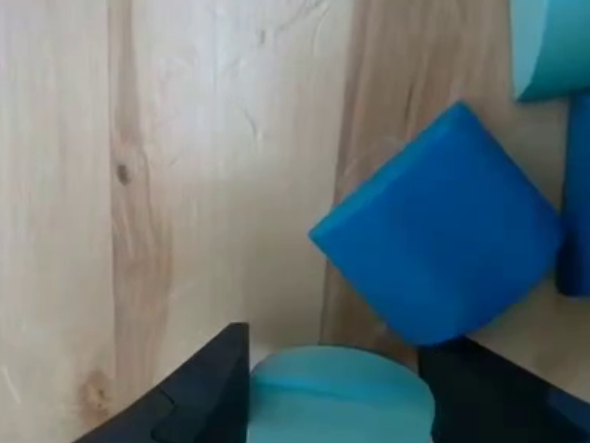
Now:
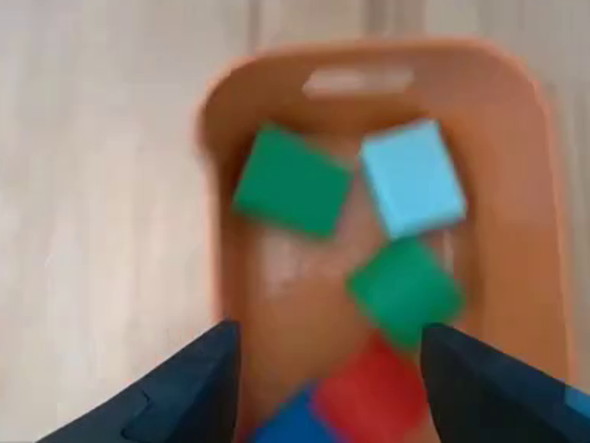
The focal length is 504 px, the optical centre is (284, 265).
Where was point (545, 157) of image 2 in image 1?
out of view
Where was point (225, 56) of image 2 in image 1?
out of view
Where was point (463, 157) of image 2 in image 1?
out of view
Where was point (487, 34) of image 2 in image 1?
out of view
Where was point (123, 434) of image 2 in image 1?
on the gripper
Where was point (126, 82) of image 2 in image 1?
out of view
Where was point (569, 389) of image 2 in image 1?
on the gripper
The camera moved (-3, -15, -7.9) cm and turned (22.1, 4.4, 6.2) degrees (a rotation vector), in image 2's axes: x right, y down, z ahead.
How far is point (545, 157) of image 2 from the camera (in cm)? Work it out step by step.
Same point in image 1: out of view, so can't triangulate
Depth: about 14.0 cm
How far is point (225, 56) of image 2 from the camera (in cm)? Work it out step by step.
Same point in image 1: out of view, so can't triangulate
Depth: about 20.5 cm
